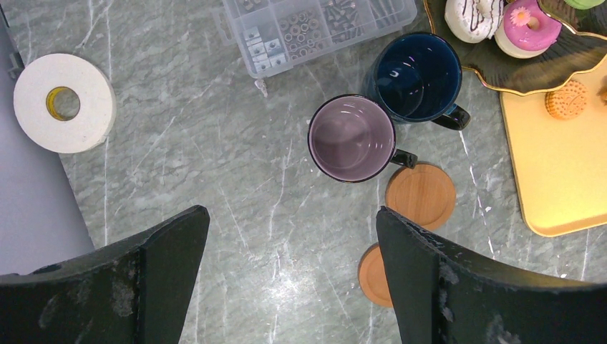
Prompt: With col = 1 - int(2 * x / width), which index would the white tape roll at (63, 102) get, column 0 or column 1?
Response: column 1

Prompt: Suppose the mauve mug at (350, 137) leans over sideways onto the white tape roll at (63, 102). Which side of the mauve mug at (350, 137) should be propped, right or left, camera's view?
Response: left

